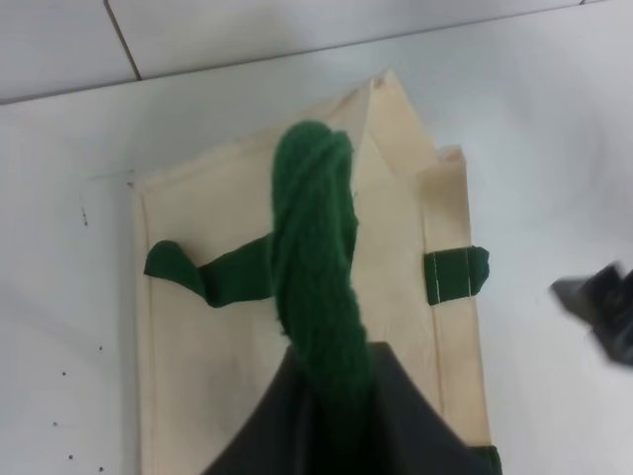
Please report the distance between the lens and pixel (x=192, y=24). Report lengths in inches. Leave out the unit. 17.6
Estimate depth: pixel (x=65, y=23). Report lengths in inches. Leave out the unit. 16.4
Distance of pixel (x=497, y=348) from the lens (inches)? Leave out the unit. 18.6
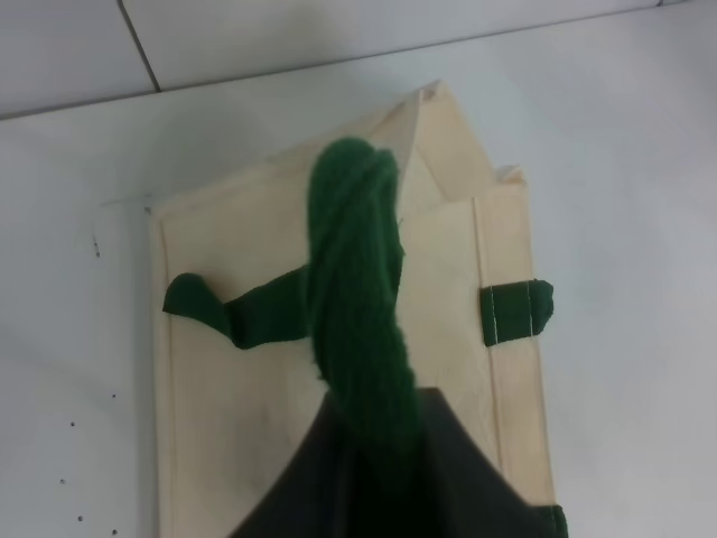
Please report the distance between the lens and pixel (x=676, y=210). Report lengths in inches. Leave out the unit. 20.0
Estimate depth: pixel (x=276, y=410). Report lengths in inches. Leave out the unit. 17.5
Distance of pixel (x=687, y=173) from the lens (inches)? Leave out the unit. 20.2
